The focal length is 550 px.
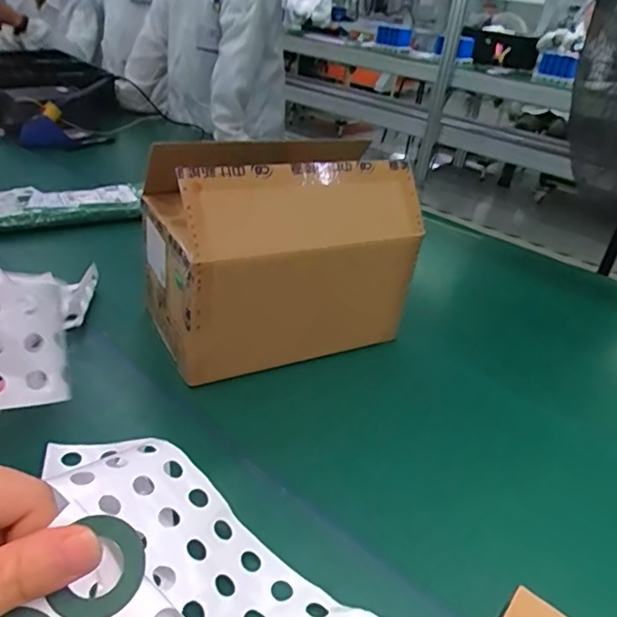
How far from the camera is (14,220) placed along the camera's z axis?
34.30 inches

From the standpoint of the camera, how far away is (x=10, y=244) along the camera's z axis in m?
0.881

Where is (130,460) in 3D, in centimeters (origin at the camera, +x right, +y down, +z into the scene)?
(-15.2, 13.1, 47.2)

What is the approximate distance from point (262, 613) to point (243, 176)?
0.399 m

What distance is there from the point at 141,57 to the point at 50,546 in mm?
1540

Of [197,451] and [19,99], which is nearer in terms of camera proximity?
[197,451]

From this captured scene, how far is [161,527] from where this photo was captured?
427mm

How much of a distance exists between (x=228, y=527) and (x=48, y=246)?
649 mm

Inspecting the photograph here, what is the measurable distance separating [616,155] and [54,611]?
1802mm

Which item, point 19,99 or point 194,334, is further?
point 19,99

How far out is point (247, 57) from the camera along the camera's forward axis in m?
1.275

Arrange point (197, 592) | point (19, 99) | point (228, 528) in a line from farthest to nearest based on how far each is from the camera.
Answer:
1. point (19, 99)
2. point (228, 528)
3. point (197, 592)

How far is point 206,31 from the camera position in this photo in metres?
1.269

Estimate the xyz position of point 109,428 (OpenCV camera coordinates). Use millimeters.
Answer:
(-222, 133, 614)

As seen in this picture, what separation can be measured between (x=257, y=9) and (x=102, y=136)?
469 mm

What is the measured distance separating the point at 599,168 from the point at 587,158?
46 mm

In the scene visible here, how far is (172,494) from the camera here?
0.455 meters

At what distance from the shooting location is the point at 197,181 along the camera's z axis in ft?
1.783

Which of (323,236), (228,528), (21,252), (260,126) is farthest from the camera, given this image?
(260,126)

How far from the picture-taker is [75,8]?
1729 mm

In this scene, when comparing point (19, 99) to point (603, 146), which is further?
point (603, 146)

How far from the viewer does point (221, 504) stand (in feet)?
1.549

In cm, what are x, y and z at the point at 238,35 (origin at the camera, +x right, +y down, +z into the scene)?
(-15.9, -62.2, 125.7)
